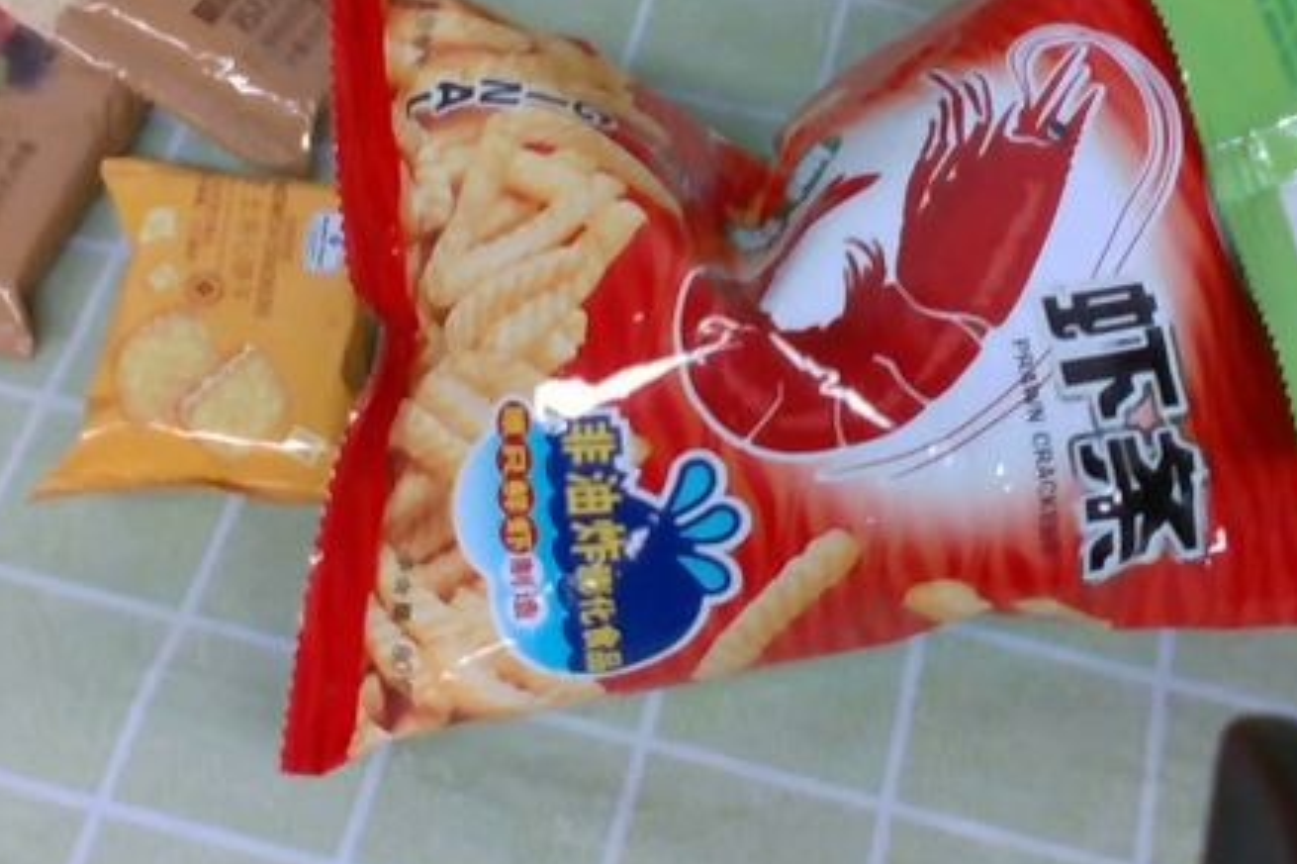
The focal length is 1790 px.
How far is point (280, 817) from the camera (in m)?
0.340
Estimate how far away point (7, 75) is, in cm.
40.5
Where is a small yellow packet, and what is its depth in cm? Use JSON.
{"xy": [230, 372], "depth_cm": 36.0}
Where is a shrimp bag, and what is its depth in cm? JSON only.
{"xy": [710, 414], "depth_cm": 30.5}
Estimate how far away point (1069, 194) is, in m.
0.328
